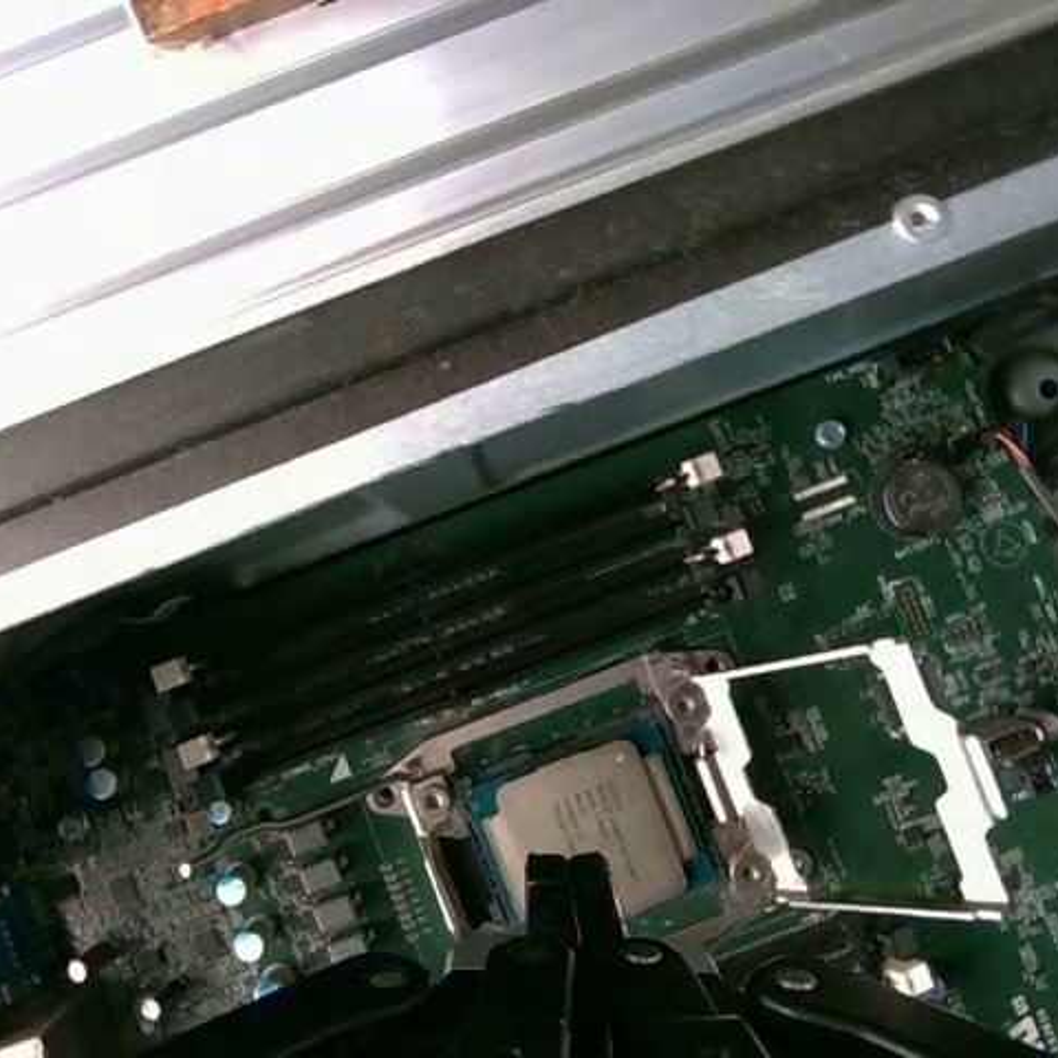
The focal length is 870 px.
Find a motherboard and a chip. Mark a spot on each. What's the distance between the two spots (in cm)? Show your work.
Motherboard: at (666, 717), depth ≈ 22.9 cm
Chip: at (587, 803), depth ≈ 22.2 cm
Offset across the image ≈ 3.0 cm
Depth offset = 22.9 - 22.2 = 0.7 cm
Distance = √(offset across the image² + depth offset²) = √(3.0² + 0.7²) = 3.1 cm
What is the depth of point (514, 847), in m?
0.223
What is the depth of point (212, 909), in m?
0.231
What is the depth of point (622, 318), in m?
0.086
